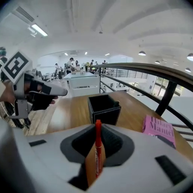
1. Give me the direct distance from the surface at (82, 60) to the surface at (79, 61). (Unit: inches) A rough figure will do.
11 inches
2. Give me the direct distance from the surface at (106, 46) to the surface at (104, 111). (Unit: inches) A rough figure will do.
170 inches
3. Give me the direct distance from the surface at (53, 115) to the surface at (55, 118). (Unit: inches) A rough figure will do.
1 inch
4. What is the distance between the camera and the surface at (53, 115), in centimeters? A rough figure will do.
27 centimeters
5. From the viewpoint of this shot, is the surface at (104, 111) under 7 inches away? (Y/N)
Y
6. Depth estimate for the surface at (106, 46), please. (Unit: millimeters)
2906 millimeters
